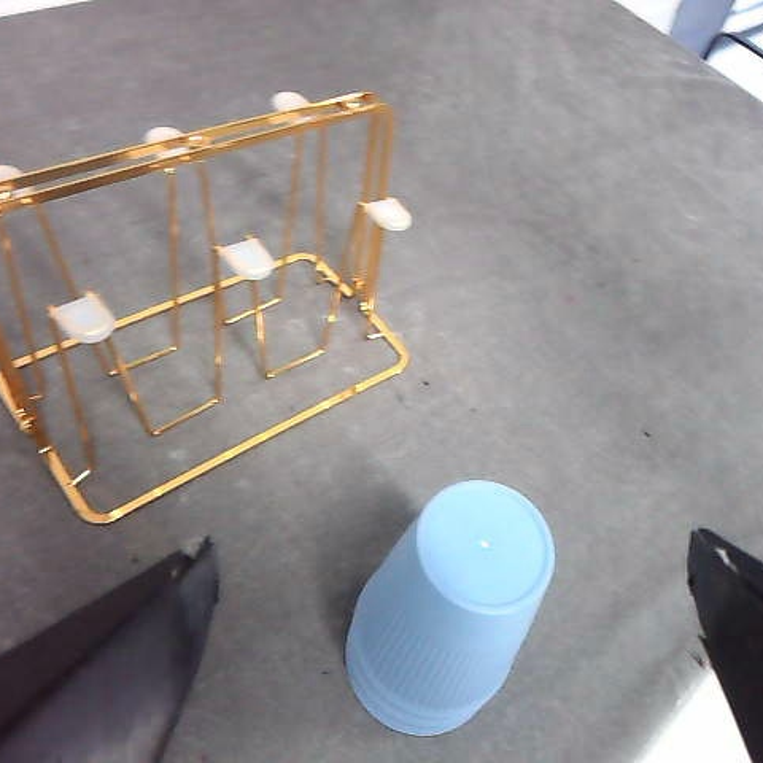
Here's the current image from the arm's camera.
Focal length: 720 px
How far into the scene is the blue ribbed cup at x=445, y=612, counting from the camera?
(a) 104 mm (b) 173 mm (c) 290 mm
(c) 290 mm

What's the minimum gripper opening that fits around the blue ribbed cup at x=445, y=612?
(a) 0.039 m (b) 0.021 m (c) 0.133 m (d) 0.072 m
(d) 0.072 m

